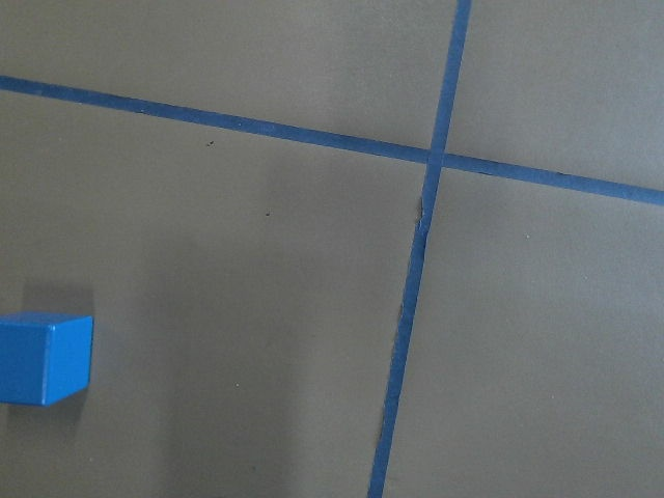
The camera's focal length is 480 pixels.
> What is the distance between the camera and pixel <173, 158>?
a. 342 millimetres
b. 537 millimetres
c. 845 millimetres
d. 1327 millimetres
a. 342 millimetres
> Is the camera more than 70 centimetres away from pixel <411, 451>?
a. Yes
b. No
b. No
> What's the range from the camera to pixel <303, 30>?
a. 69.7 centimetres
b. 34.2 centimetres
b. 34.2 centimetres
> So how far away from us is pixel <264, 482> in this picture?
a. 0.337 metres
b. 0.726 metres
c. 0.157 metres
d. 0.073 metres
a. 0.337 metres
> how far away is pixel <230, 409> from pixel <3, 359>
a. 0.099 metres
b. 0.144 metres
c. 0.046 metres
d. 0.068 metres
b. 0.144 metres
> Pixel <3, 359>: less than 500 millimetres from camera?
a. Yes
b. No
a. Yes
